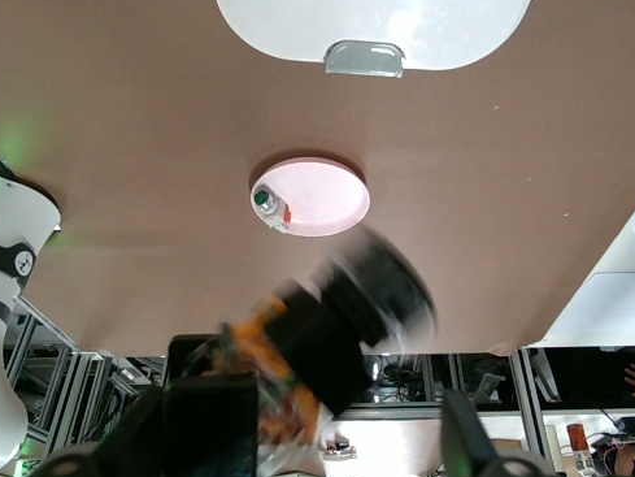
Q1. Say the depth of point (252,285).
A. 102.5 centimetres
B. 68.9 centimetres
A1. A. 102.5 centimetres

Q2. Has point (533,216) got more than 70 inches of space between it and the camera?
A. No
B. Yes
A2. A. No

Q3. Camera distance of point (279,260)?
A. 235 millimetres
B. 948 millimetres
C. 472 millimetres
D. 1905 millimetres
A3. B. 948 millimetres

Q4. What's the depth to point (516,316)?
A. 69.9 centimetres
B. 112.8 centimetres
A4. B. 112.8 centimetres

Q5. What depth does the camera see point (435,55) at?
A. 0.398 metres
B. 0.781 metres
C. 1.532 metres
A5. A. 0.398 metres

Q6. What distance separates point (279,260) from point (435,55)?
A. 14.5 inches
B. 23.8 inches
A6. B. 23.8 inches

